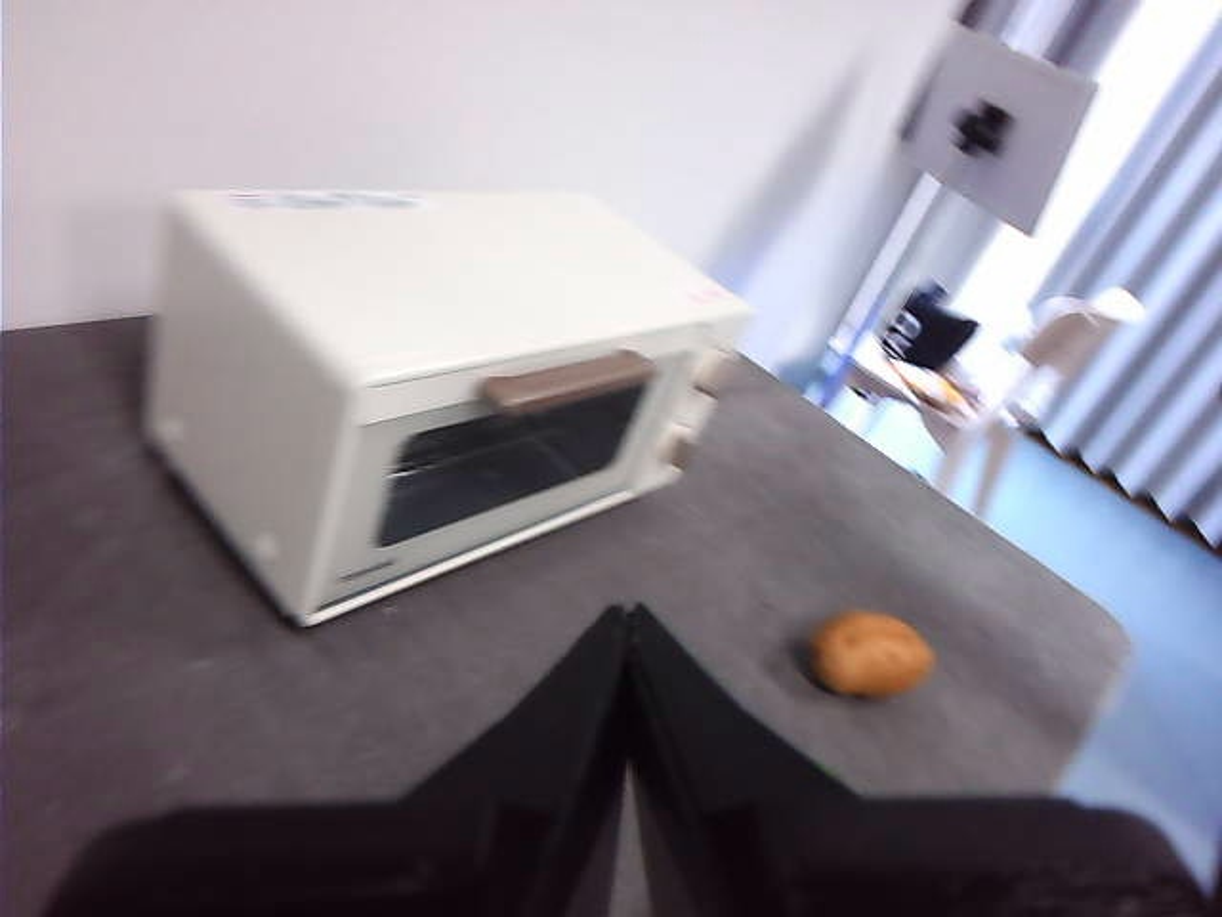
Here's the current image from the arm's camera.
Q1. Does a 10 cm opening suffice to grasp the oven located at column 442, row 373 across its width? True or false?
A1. False.

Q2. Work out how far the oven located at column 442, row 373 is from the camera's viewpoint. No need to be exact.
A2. Estimated at 46 cm.

